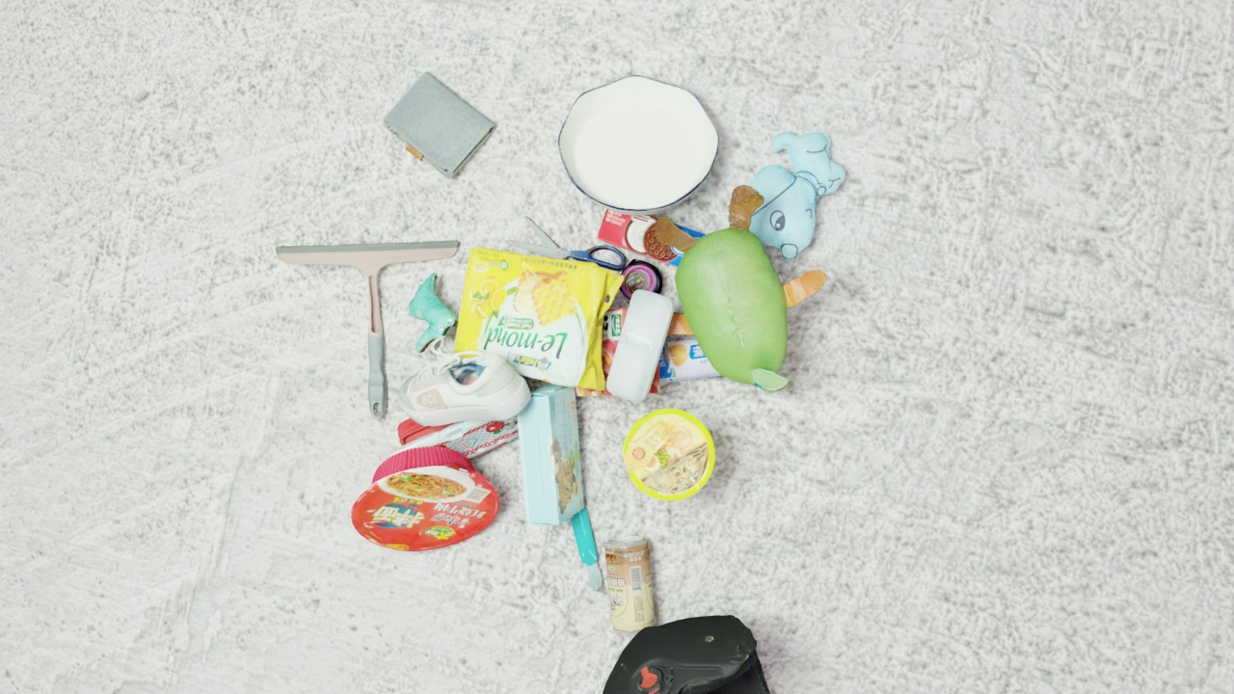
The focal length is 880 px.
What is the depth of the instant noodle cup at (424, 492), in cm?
117.7
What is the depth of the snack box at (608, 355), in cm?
115.3
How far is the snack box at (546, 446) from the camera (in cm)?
115.7
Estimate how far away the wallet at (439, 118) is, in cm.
123.9
